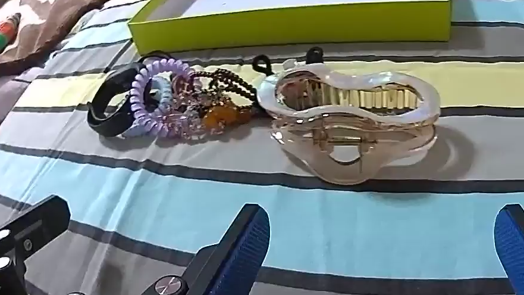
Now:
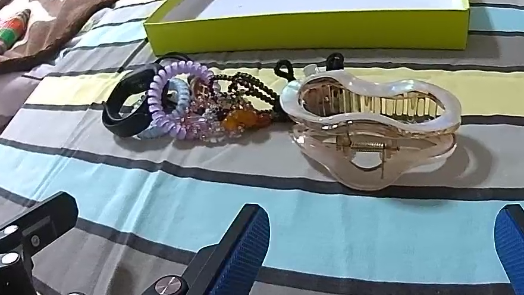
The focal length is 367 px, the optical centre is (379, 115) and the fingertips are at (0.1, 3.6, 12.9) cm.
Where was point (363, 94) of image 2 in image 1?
[340, 87]
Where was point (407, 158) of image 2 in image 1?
[386, 151]
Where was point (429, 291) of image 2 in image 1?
[409, 287]
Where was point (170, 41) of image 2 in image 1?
[155, 40]
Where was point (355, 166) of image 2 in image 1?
[333, 160]
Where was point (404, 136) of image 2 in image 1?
[381, 128]
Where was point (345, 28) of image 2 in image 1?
[329, 22]
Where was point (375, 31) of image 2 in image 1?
[358, 25]
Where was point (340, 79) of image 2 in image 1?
[318, 73]
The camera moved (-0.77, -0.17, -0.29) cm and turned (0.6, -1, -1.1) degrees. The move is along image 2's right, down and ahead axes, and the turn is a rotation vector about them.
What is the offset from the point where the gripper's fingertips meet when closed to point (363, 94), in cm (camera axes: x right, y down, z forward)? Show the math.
Match in image 1: (340, 87)
Lens distortion: small
With the camera's turn undone = (340, 87) rotated by (-0.6, 1, 1.1) degrees = (347, 90)
Disparity in x = 347 - 363 = -16 px
Pixels from centre = 347 - 379 = -32 px
Depth = (focal length * move right - pixels from centre * move ahead) / disparity = (367 * (-0.77) - (-32) * (-0.29)) / (-16) = (-282.59 - 9.28) / (-16) = -291.87 / (-16) = 18.2 cm
Right of the camera = (x - centre x) * depth / focal length = (363 - 379) * 18.2 / 367 = -0.8 cm
Down from the camera = (y - centre y) * depth / focal length = (94 - 115) * 18.2 / 367 = -1.0 cm
Offset = (right, down, depth) - fingertips = (-0.8, -1.0, 18.2) - (0.1, 3.6, 12.9) = (-0.9, -4.6, 5.3) cm
If I closed now, would that point be between the fingertips? no
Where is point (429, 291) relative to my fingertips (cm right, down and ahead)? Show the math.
Match in image 1: (409, 287)
Lens distortion: too large to triangulate
Estimated depth ≈ 14.0 cm
Right of the camera ≈ 2.1 cm
Down from the camera ≈ 7.3 cm
Offset = (right, down, depth) - fingertips = (2.1, 7.3, 14.0) - (0.1, 3.6, 12.9) = (2.0, 3.7, 1.1) cm
If I closed now, would that point be between the fingertips? no
